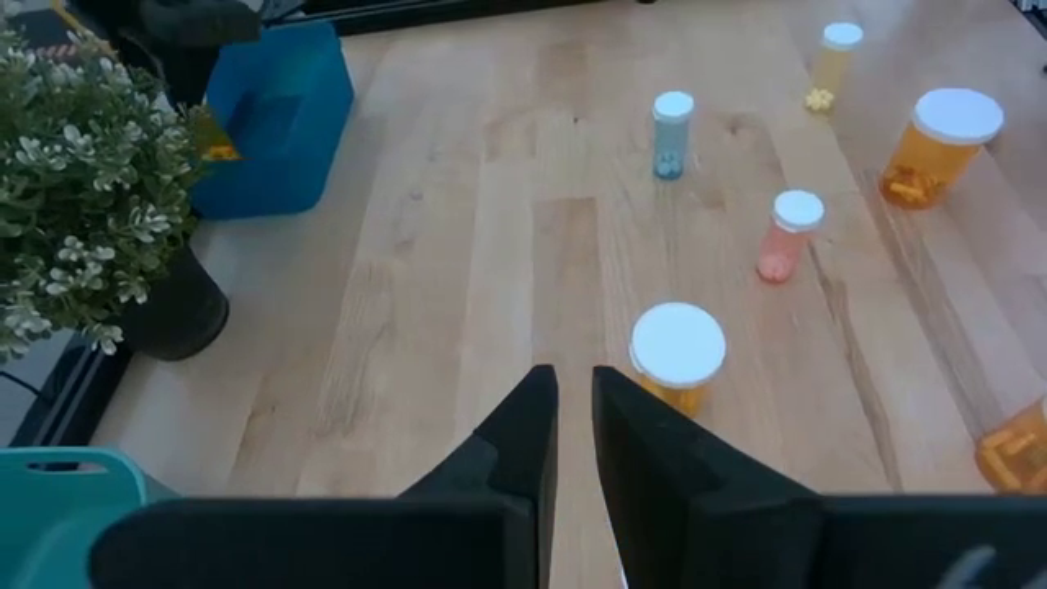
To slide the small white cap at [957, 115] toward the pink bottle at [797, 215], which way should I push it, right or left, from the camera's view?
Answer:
left
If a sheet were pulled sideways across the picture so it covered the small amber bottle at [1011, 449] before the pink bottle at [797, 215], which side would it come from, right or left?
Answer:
right
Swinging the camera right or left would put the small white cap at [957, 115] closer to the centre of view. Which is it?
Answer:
right
